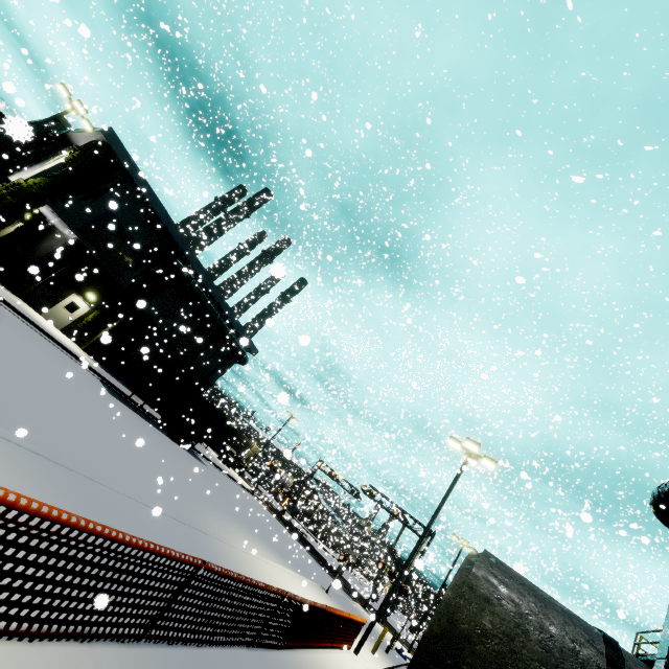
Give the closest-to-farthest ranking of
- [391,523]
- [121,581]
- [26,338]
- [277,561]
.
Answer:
1. [121,581]
2. [391,523]
3. [26,338]
4. [277,561]

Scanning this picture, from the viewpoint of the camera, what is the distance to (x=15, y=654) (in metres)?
3.01

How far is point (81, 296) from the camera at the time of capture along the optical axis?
23.4 m

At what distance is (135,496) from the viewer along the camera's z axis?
849 centimetres

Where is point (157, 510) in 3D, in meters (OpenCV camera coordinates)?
(-1.82, 1.80, 3.43)

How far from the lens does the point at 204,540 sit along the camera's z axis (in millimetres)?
9992

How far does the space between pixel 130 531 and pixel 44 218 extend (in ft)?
106

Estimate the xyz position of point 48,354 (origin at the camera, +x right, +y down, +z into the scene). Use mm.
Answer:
(-13508, 963, 15805)

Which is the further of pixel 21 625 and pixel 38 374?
pixel 38 374

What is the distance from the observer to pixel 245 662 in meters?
6.07

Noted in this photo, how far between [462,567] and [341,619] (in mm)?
10029

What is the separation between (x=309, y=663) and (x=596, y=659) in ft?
27.9

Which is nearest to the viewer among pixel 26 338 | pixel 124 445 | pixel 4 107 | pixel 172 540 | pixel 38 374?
pixel 172 540

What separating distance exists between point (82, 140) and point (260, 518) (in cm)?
3121

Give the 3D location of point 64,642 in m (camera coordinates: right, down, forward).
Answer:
(-2.83, 3.22, 3.50)

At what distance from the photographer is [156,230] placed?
25.5 meters

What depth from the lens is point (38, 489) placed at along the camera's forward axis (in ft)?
17.9

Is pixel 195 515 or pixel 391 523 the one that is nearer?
pixel 391 523

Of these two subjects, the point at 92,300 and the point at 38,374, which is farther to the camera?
the point at 92,300

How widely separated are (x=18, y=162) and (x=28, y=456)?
30932mm

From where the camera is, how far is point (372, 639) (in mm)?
19234

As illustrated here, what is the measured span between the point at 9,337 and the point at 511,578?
17545 millimetres

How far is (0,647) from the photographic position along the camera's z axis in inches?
117
